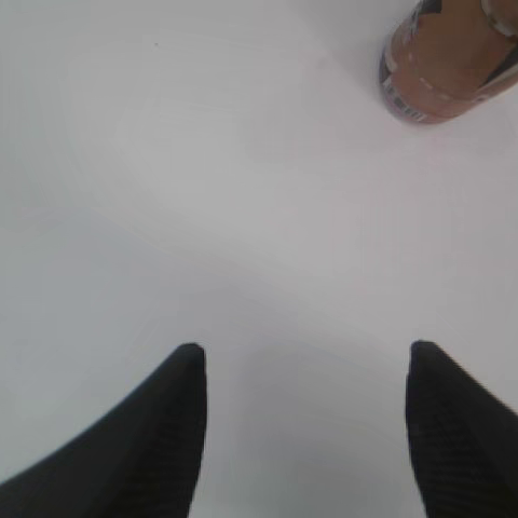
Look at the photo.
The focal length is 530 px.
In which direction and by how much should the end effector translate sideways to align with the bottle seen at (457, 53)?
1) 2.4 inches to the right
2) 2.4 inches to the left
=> 1) 2.4 inches to the right
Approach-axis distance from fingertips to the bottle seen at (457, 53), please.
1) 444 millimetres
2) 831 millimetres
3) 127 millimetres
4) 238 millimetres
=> 3) 127 millimetres
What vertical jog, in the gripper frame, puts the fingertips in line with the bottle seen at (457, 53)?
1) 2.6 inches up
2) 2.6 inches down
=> 1) 2.6 inches up
